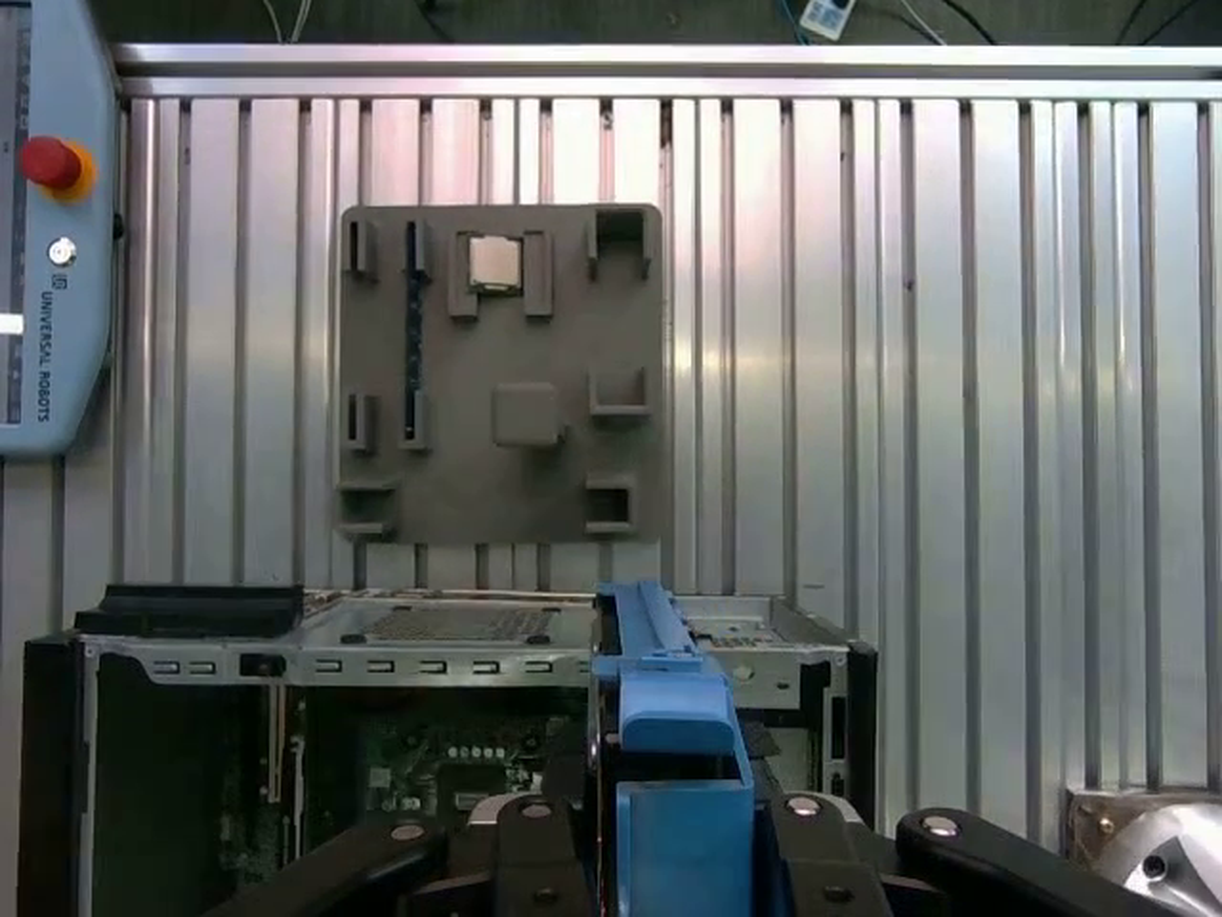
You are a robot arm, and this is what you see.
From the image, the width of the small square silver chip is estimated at 3.1 centimeters.
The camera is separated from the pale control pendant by 46.1 centimeters.
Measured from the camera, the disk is 12.6 centimeters away.
